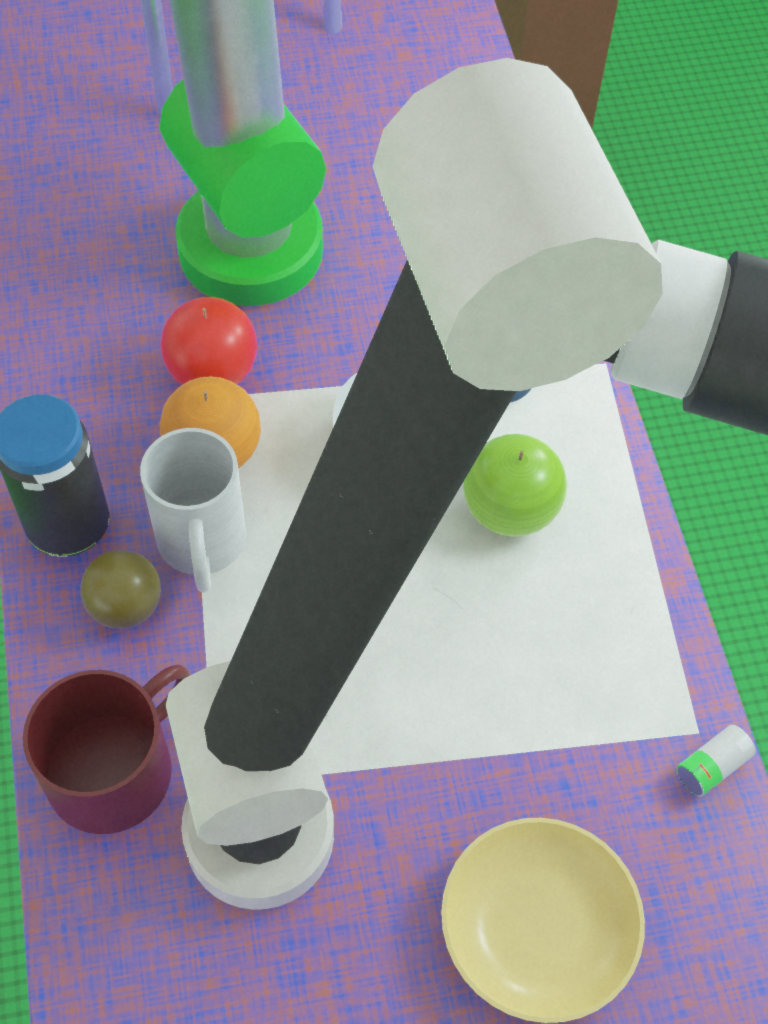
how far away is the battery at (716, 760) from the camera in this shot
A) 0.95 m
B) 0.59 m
A)
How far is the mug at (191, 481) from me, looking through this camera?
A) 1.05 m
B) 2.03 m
A)
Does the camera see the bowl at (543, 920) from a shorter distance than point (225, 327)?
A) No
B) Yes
B)
